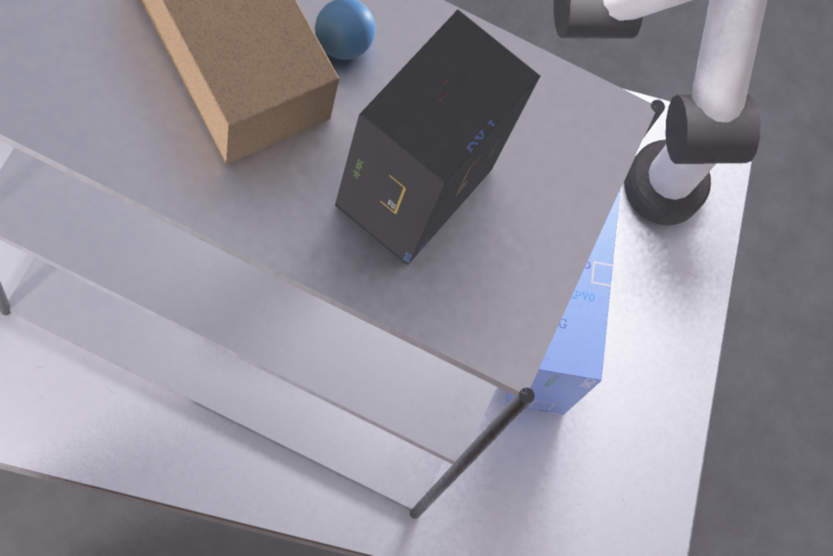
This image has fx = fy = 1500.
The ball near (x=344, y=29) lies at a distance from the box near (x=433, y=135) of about 0.6 feet.
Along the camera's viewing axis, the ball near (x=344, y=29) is 3.4 feet out.
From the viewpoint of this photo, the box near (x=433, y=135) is 2.9 feet away.
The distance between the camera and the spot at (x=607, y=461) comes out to 5.1 feet.
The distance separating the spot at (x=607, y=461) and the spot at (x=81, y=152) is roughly 2.4 feet.
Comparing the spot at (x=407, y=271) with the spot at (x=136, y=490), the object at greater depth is the spot at (x=136, y=490).
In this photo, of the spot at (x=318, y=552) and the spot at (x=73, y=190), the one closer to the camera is the spot at (x=73, y=190).
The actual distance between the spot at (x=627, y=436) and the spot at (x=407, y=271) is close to 2.0 feet.
